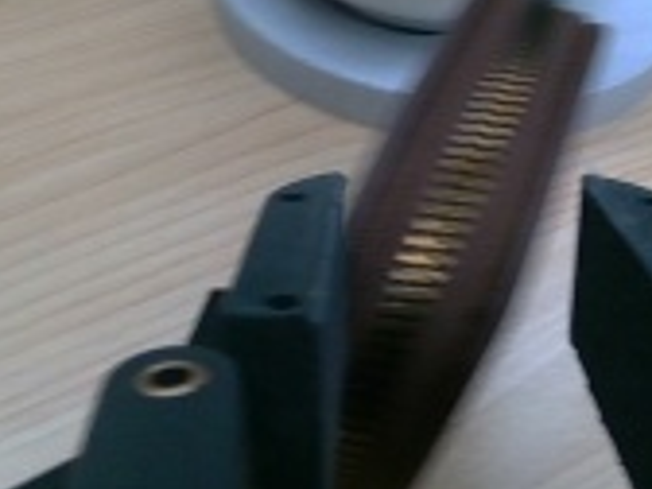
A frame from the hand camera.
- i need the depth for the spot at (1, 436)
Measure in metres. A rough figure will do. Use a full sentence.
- In this image, the depth of the spot at (1, 436) is roughly 0.18 m.
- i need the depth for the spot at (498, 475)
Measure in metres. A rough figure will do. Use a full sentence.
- In this image, the depth of the spot at (498, 475) is roughly 0.18 m.
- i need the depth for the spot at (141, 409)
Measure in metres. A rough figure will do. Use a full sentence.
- In this image, the depth of the spot at (141, 409) is roughly 0.07 m.
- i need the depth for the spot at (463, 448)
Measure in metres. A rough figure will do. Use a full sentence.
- In this image, the depth of the spot at (463, 448) is roughly 0.18 m.
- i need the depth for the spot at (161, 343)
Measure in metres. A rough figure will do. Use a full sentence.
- In this image, the depth of the spot at (161, 343) is roughly 0.20 m.
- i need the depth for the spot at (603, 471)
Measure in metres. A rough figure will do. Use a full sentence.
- In this image, the depth of the spot at (603, 471) is roughly 0.18 m.
